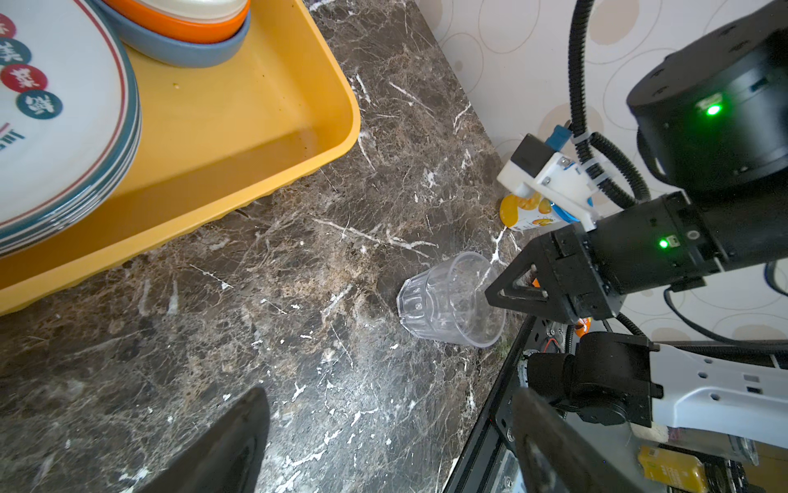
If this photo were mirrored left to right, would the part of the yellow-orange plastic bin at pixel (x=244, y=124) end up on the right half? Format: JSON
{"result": "yes"}
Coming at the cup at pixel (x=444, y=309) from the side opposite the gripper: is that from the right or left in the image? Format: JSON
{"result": "right"}
